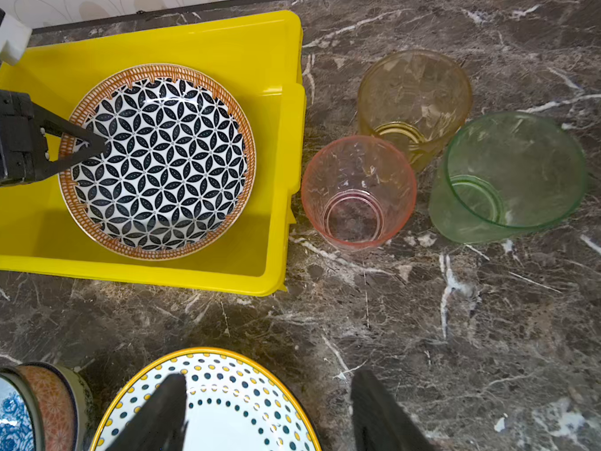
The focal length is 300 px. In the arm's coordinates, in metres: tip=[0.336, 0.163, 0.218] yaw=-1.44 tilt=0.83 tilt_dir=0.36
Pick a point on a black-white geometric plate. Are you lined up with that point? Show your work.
Black-white geometric plate: pixel (161, 162)
Where the gripper would land if lowered straight down: (320, 348)
Gap right in the picture ≈ -0.160 m
Gap up in the picture ≈ 0.183 m
Picture right, in the arm's axes = (cos(yaw), sin(yaw)) = (cos(-1.44), sin(-1.44)) = (0.130, -0.991)
Picture up, in the arm's axes = (-sin(yaw), cos(yaw)) = (0.991, 0.130)
Move = gap right * picture right + gap up * picture up = -0.160 * (0.130, -0.991) + 0.183 * (0.991, 0.130) = (0.161, 0.182) m
Target = tip + move = (0.336, 0.163) + (0.161, 0.182) = (0.497, 0.345) m
Length of the move = sqrt(0.161^2 + 0.182^2) = 0.243 m
Lined up (within 0.02 m)? 0.243 >= 0.02, so no
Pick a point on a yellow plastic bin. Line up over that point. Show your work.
Yellow plastic bin: pixel (5, 230)
Where the gripper would land if lowered straight down: (320, 348)
Gap right in the picture ≈ -0.361 m
Gap up in the picture ≈ 0.123 m
Picture right, in the arm's axes = (cos(yaw), sin(yaw)) = (cos(-1.44), sin(-1.44)) = (0.130, -0.991)
Picture up, in the arm's axes = (-sin(yaw), cos(yaw)) = (0.991, 0.130)
Move = gap right * picture right + gap up * picture up = -0.361 * (0.130, -0.991) + 0.123 * (0.991, 0.130) = (0.075, 0.374) m
Target = tip + move = (0.336, 0.163) + (0.075, 0.374) = (0.411, 0.537) m
Length of the move = sqrt(0.075^2 + 0.374^2) = 0.381 m
Already lined up (within 0.02 m)? 0.381 >= 0.02, so no
